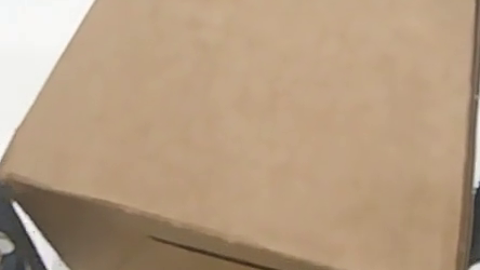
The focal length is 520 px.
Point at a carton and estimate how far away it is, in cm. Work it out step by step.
Position in the image: (277, 121)
Opposite edges: (55, 65), (469, 192)
Size in the image = sqrt((469 - 55)^2 + (192 - 65)^2) = 433 px
True size: about 8.0 cm
Depth = focal length * true size / size in the image = 520 * 8.0 / 433 = 9.6 cm
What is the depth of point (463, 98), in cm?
9.9
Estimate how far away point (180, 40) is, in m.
0.105
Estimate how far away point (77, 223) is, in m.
0.097
